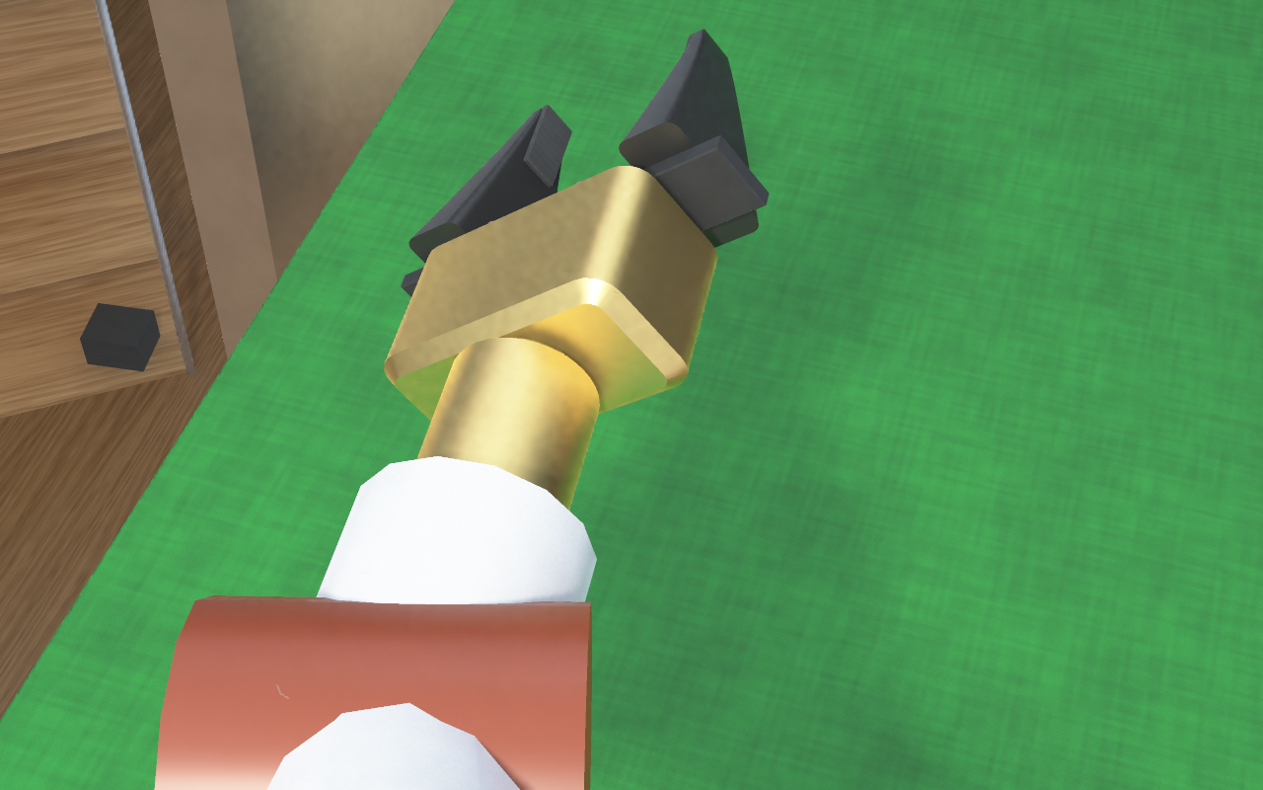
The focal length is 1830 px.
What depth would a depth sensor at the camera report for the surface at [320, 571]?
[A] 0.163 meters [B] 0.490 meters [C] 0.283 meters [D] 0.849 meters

[D]

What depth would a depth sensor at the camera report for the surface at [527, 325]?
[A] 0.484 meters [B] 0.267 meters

[A]

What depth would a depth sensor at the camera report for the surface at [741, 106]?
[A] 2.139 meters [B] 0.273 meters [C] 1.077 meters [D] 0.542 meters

[C]

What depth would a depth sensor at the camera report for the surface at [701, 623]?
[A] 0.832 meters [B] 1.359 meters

[A]

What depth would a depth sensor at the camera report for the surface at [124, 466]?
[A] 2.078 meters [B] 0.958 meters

[A]

